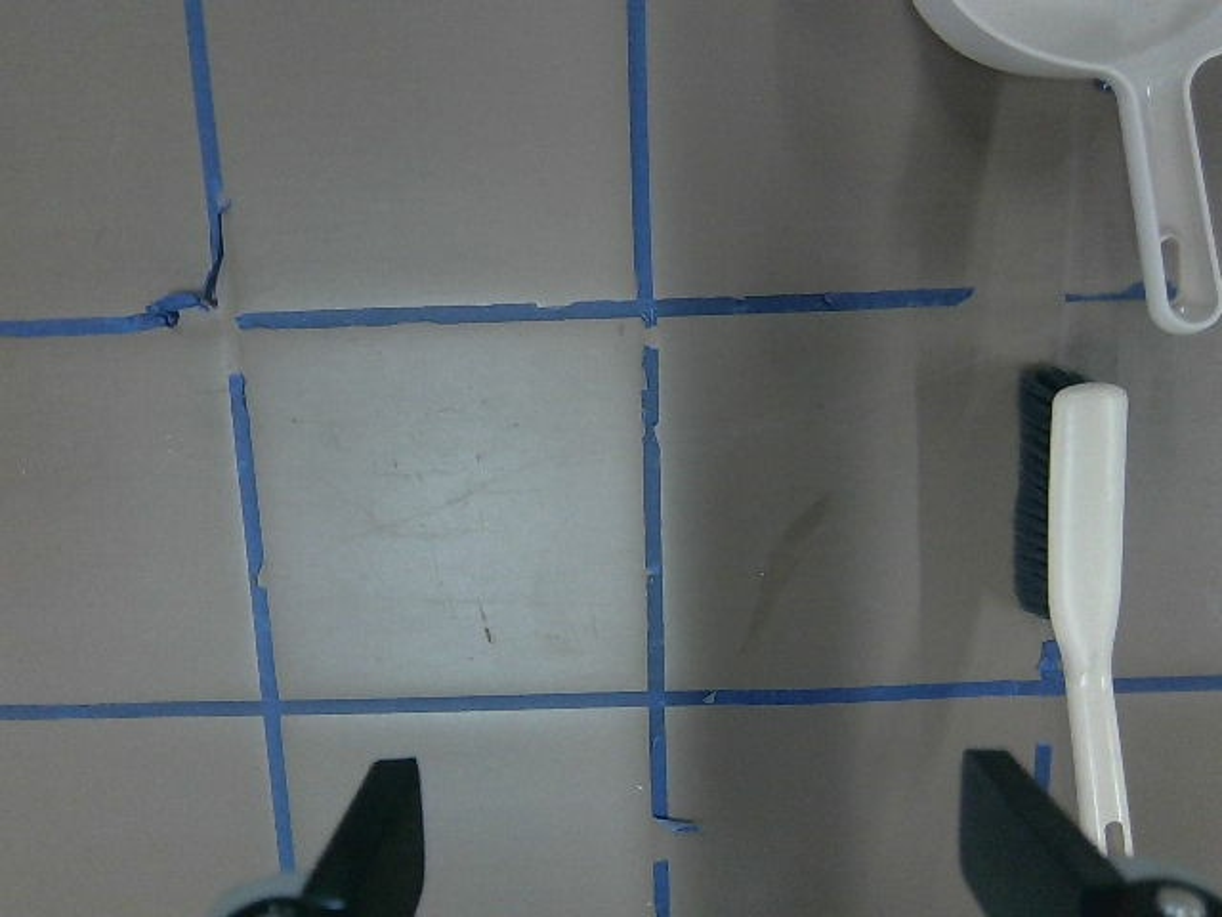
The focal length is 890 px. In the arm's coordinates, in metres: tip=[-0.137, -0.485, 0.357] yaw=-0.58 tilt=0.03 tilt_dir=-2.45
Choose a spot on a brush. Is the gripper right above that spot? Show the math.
Brush: at (1075, 419)
Going straight down, the gripper lands at: (646, 474)
Error right in the picture ≈ 0.222 m
Error up in the picture ≈ 0.033 m
Picture right, in the arm's axes = (cos(yaw), sin(yaw)) = (cos(-0.58), sin(-0.58)) = (0.836, -0.548)
Picture up, in the arm's axes = (-sin(yaw), cos(yaw)) = (0.548, 0.836)
Move = error right × picture right + error up × picture up = 0.222 × (0.836, -0.548) + 0.033 × (0.548, 0.836) = (0.204, -0.094) m
Target = tip + move = (-0.137, -0.485) + (0.204, -0.094) = (0.067, -0.579) m
Length of the move = √(0.204² + (-0.094)²) = 0.225 m
Lined up (within 0.02 m)? 0.225 ≥ 0.02, so no
